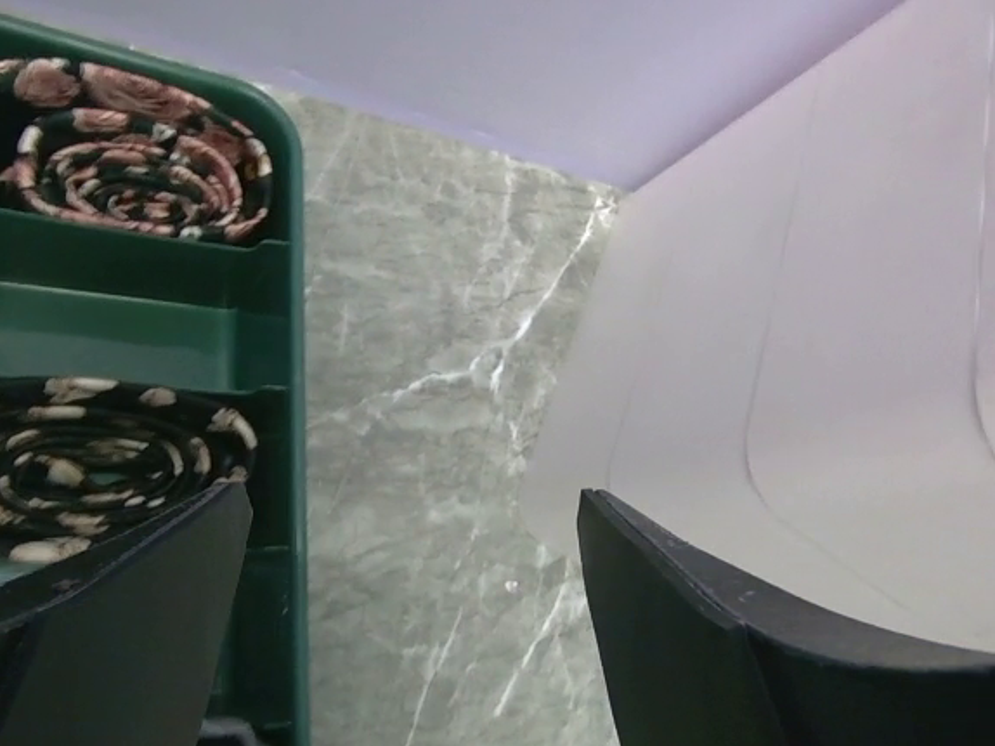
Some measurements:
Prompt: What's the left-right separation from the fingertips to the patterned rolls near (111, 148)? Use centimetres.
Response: 12.9 to the left

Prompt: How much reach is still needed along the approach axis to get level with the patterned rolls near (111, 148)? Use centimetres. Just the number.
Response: 17.5

